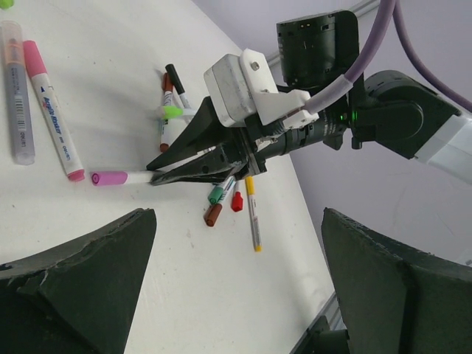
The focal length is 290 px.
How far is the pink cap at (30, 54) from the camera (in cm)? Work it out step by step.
Real size ≈ 2.9 cm
Endpoints: (26, 40), (37, 73)
Apparent size = √((37 - 26)² + (73 - 40)²) = 35 px
Distance = focal length × real size / apparent size = 290 × 2.9 / 35 = 24.0 cm
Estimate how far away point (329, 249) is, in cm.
13.4
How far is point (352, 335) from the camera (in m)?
0.11
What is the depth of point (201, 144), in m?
0.28
